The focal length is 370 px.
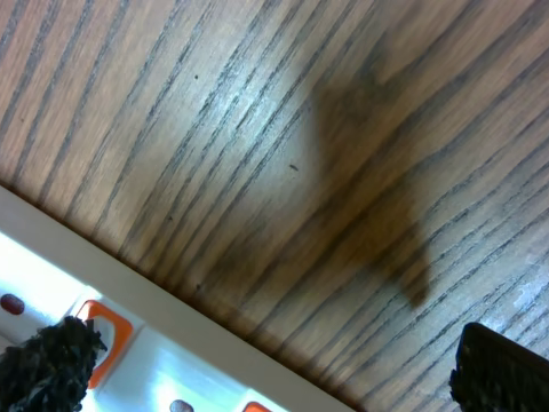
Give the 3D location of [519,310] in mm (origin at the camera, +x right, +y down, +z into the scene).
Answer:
(73, 31, 108)

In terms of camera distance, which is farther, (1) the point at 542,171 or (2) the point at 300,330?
(2) the point at 300,330

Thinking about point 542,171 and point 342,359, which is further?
point 342,359

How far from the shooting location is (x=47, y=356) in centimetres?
7.6

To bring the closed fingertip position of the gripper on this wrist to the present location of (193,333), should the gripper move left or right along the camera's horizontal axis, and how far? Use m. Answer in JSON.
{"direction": "left", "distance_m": 0.025}

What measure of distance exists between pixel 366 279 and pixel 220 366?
0.050 m

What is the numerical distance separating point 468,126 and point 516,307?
5.6 centimetres

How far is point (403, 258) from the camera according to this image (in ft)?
0.355

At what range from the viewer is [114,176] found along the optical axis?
11.3 cm

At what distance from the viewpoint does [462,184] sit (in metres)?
0.100

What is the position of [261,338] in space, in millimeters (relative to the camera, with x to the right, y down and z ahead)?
(-4, 43, 122)

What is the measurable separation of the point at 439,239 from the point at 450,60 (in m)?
0.048

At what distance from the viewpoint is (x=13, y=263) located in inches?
3.99

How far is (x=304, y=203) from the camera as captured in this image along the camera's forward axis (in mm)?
107

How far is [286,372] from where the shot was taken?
0.119 metres

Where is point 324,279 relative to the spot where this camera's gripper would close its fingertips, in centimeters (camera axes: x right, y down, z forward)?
(1.4, -1.2, 1.8)

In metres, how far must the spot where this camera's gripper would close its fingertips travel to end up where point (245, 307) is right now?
0.027

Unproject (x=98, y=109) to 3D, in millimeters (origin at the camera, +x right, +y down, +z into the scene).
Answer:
(-51, -28, 107)

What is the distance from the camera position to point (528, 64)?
90mm

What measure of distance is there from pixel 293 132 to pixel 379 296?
5.6cm

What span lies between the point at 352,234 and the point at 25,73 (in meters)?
0.106

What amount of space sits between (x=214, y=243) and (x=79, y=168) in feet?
0.154

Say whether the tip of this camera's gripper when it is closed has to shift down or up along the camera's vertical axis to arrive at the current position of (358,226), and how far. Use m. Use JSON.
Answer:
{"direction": "up", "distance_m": 0.029}

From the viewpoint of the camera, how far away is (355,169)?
0.103m
